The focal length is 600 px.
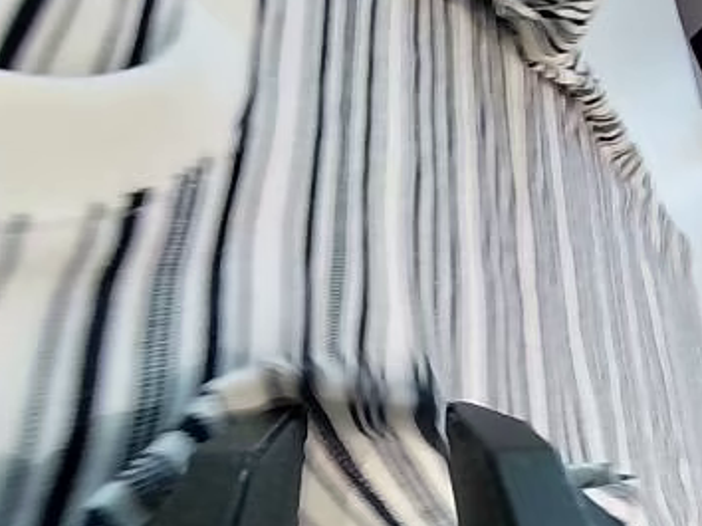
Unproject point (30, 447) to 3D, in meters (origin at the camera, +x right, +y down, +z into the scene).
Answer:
(-0.044, 0.025, 0.082)

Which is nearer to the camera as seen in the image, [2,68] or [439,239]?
[2,68]

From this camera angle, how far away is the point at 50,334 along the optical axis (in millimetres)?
92

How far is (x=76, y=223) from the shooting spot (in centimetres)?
10.2

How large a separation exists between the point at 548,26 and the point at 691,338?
0.668ft

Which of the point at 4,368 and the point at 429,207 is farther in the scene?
the point at 429,207

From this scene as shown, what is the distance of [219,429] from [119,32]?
0.253 ft

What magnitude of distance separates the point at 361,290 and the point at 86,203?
6.4 cm

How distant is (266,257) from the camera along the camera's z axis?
0.421ft

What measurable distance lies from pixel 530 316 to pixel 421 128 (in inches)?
2.92

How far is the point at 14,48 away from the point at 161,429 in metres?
0.065

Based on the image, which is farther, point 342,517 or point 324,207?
point 324,207

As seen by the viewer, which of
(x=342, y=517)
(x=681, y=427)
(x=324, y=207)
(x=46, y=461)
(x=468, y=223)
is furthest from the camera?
(x=681, y=427)

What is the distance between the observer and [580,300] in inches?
9.91

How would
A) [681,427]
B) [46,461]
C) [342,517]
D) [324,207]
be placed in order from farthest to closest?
[681,427], [324,207], [342,517], [46,461]

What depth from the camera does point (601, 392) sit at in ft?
0.773

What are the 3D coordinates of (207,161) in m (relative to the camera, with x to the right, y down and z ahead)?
(-0.028, -0.019, 0.128)

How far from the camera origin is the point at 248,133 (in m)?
0.141

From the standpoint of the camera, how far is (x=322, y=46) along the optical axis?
0.177 meters

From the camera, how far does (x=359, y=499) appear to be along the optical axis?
115mm

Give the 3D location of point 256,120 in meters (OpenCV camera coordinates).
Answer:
(-0.021, -0.031, 0.145)

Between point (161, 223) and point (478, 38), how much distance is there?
0.626ft

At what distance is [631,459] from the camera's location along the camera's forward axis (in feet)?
0.771
